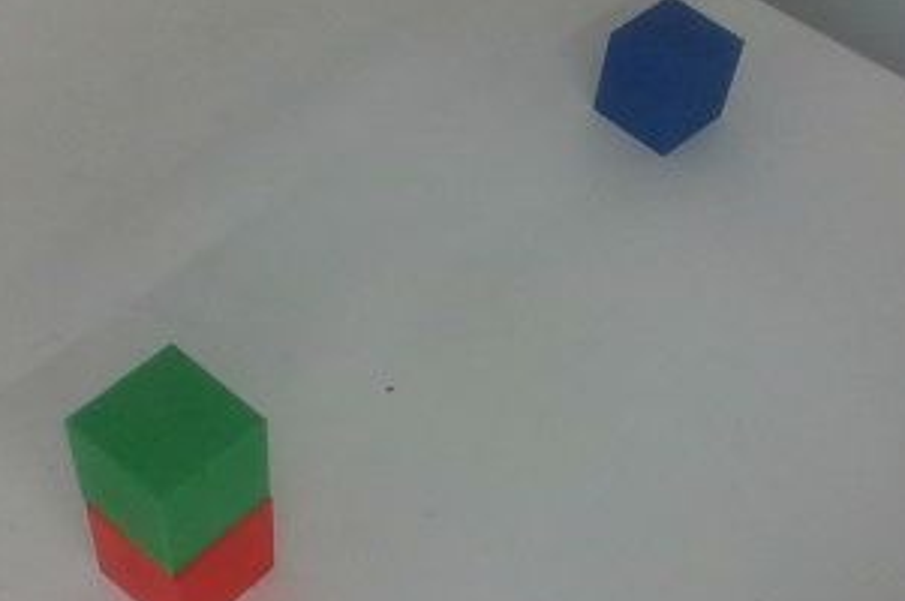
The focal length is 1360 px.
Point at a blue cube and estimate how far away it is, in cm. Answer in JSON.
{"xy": [674, 49], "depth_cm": 67.9}
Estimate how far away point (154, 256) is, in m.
0.653
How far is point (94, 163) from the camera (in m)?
0.689
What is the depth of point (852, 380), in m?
0.628
